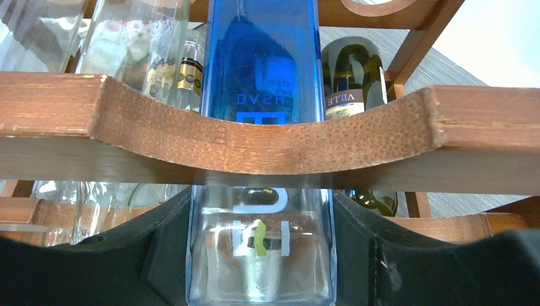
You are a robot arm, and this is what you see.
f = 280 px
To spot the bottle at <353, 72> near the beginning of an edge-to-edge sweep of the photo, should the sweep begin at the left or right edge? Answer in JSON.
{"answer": "right"}

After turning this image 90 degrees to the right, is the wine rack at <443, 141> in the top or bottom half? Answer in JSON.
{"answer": "bottom"}

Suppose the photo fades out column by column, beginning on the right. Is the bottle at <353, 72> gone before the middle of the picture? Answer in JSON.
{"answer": "yes"}

